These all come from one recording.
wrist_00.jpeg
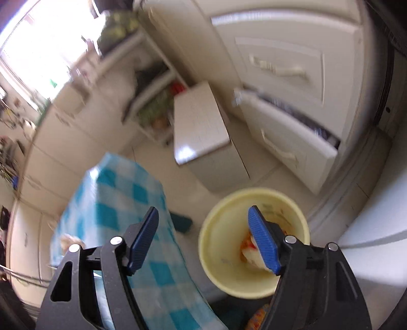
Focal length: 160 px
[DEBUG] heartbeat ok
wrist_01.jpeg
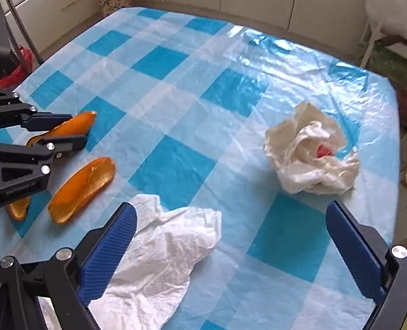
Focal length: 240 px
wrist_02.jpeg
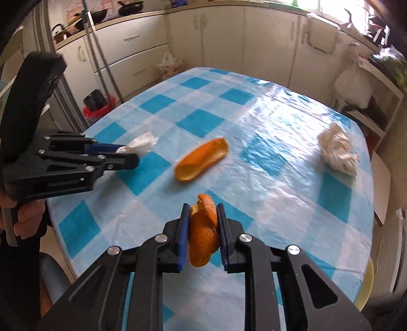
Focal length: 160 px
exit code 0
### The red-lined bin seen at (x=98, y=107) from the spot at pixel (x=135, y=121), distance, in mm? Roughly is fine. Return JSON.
{"result_mm": 682}

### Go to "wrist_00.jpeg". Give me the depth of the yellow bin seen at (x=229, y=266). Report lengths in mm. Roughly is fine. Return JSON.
{"result_mm": 339}

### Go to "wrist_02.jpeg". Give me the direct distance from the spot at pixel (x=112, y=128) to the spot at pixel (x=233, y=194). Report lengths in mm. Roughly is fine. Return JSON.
{"result_mm": 233}

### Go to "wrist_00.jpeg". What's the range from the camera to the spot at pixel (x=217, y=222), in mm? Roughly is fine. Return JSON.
{"result_mm": 343}

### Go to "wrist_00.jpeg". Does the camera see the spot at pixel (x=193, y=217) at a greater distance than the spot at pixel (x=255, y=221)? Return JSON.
{"result": true}

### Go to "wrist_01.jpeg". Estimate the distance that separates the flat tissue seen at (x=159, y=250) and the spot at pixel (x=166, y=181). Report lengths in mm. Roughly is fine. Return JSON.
{"result_mm": 60}

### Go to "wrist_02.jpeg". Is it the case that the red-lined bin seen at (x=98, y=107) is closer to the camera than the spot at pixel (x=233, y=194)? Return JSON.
{"result": false}

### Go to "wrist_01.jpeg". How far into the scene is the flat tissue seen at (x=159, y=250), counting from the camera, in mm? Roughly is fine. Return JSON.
{"result_mm": 152}

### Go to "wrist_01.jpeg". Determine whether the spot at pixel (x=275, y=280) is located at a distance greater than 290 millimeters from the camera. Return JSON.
{"result": false}

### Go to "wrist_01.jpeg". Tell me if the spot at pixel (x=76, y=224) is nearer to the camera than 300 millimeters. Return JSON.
{"result": true}

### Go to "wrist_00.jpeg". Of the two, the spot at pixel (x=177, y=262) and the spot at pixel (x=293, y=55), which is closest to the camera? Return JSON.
{"result": "spot at pixel (x=293, y=55)"}

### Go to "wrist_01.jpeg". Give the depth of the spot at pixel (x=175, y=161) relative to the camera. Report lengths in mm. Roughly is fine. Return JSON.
{"result_mm": 201}

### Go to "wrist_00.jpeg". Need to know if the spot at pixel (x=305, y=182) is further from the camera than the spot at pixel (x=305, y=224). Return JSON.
{"result": true}

